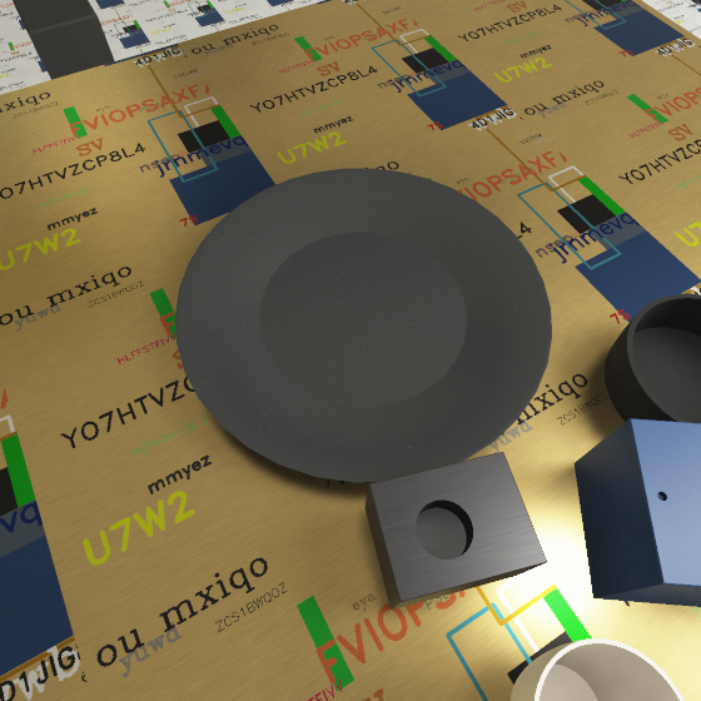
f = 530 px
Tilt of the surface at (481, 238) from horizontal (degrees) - 17 degrees
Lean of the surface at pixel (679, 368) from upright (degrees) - 90 degrees
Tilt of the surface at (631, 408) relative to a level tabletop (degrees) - 87 degrees
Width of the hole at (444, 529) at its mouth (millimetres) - 30 mm
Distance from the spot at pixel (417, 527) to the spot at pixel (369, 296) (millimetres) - 182 mm
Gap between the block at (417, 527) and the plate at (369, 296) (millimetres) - 6 mm
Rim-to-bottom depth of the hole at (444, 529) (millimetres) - 17 mm
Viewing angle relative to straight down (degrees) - 30 degrees
